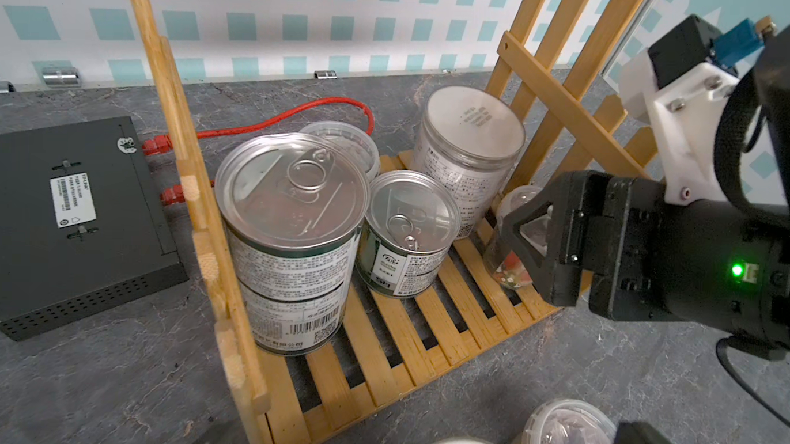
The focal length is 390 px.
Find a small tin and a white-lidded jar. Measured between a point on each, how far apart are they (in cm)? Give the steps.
Small tin: pixel (411, 227), depth ≈ 28.1 cm
White-lidded jar: pixel (469, 147), depth ≈ 28.7 cm
Offset across the image ≈ 7.0 cm
Depth offset = 28.7 - 28.1 = 0.6 cm
Distance = sqrt(offset across the image^2 + depth offset^2) = sqrt(7.0^2 + 0.6^2) = 7.0 cm
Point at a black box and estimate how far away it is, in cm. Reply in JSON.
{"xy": [77, 234], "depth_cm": 26.8}
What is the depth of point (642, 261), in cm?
19.2
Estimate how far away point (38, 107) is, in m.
0.346
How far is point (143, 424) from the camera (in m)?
0.237
